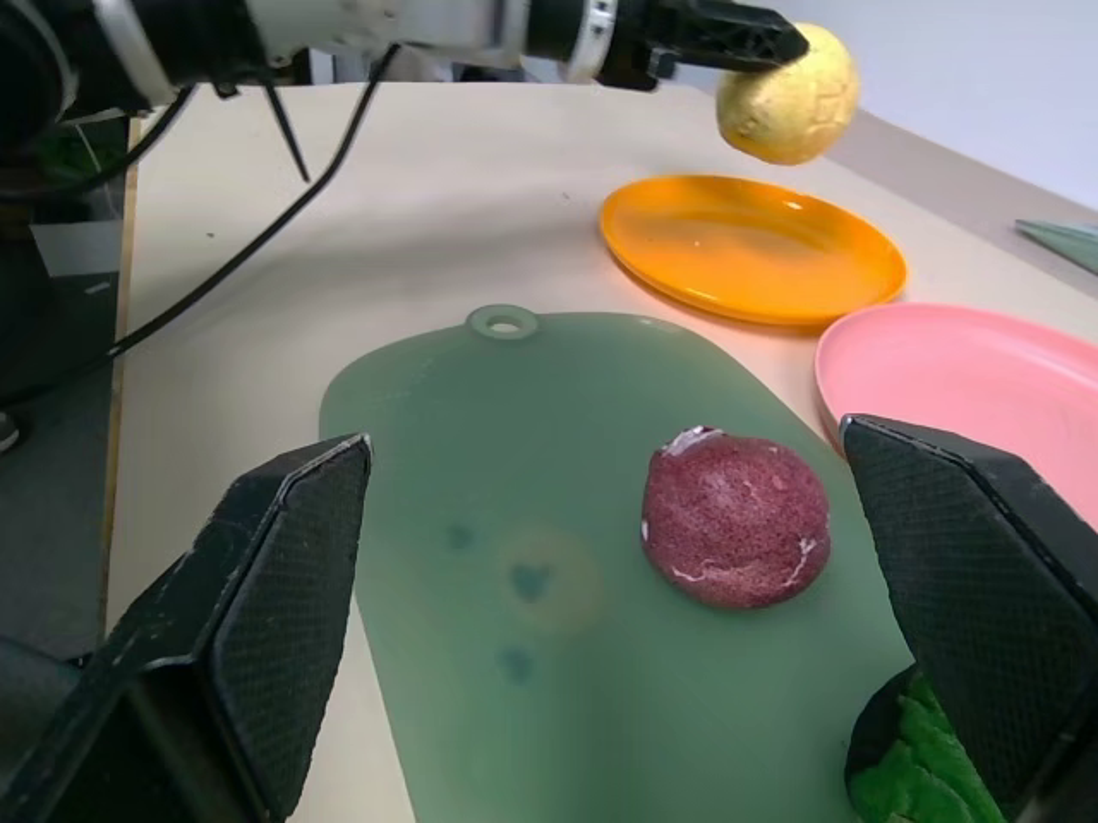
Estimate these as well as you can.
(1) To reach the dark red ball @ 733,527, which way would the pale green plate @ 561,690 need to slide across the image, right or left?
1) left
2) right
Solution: 2)
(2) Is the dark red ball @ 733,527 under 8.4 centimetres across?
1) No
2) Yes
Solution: 2)
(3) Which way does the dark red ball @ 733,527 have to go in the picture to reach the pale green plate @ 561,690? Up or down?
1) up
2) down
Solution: 2)
